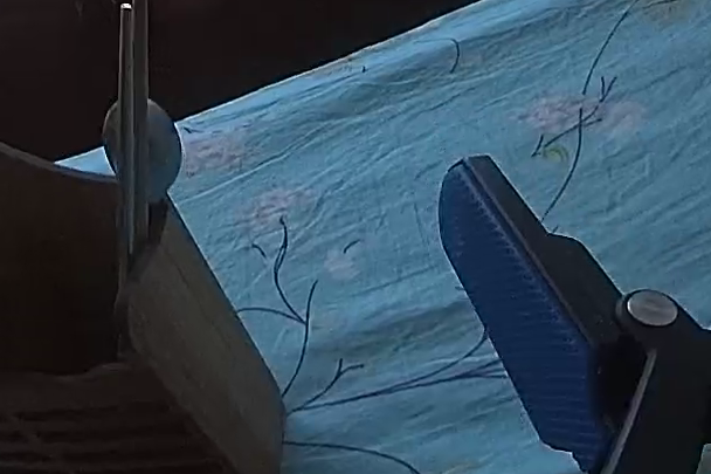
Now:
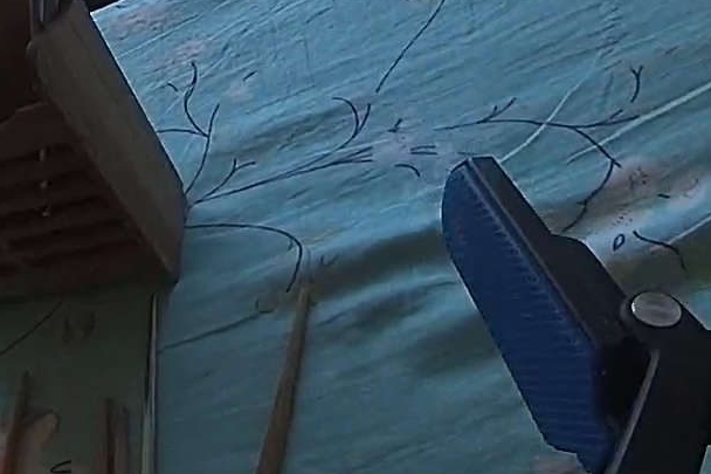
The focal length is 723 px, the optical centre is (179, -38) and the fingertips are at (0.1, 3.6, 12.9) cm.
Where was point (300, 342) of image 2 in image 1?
out of view
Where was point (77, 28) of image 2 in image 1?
[172, 252]
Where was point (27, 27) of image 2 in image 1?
[114, 265]
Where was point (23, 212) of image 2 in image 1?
[98, 451]
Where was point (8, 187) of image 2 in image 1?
[81, 430]
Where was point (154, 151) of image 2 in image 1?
[251, 364]
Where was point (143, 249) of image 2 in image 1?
out of view
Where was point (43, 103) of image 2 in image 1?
[133, 366]
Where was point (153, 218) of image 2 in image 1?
[251, 449]
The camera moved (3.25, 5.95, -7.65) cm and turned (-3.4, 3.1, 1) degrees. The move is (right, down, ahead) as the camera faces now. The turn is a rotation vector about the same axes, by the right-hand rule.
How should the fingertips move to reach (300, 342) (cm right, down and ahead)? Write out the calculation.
In image 1: out of view, so can't triangulate
Estimated depth ≈ 26.0 cm
Right of the camera ≈ 4.9 cm
Down from the camera ≈ 15.4 cm
Offset = (right, down, depth) - fingertips = (4.9, 15.4, 26.0) - (0.1, 3.6, 12.9) = (4.8, 11.8, 13.1) cm
If I closed now, would that point be between the fingertips? no
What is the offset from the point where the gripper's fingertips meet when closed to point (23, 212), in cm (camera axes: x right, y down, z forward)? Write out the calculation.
In image 1: (98, 451)
Lens distortion: too large to triangulate
Estimated depth ≈ 31.8 cm
Right of the camera ≈ -7.3 cm
Down from the camera ≈ 11.7 cm
Offset = (right, down, depth) - fingertips = (-7.3, 11.7, 31.8) - (0.1, 3.6, 12.9) = (-7.4, 8.1, 18.9) cm
If I closed now, would that point be between the fingertips? no
